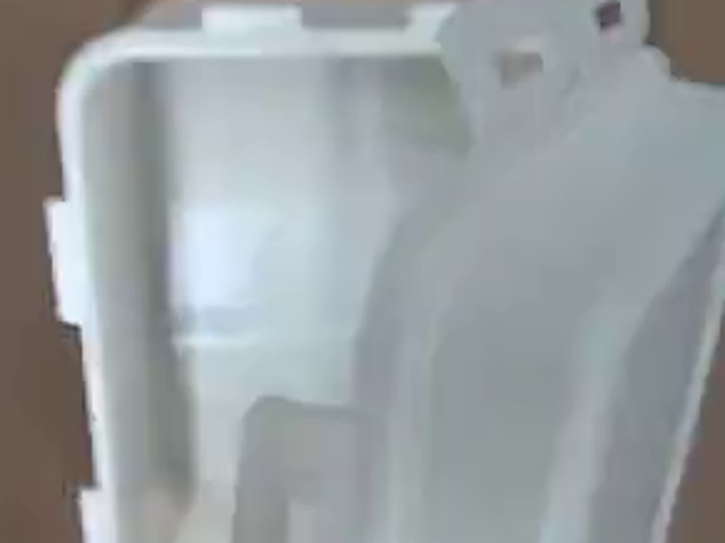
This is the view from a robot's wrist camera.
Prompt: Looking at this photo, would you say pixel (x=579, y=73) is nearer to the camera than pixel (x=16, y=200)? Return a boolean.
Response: true

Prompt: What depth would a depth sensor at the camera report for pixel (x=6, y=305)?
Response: 370 millimeters

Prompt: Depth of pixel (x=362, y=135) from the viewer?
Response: 351 millimeters

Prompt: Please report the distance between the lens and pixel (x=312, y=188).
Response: 358 millimeters

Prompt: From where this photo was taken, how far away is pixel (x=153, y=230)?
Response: 354 millimeters

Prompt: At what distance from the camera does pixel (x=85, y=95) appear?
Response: 228 millimeters

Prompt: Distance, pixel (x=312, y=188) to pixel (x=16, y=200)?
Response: 111 millimeters

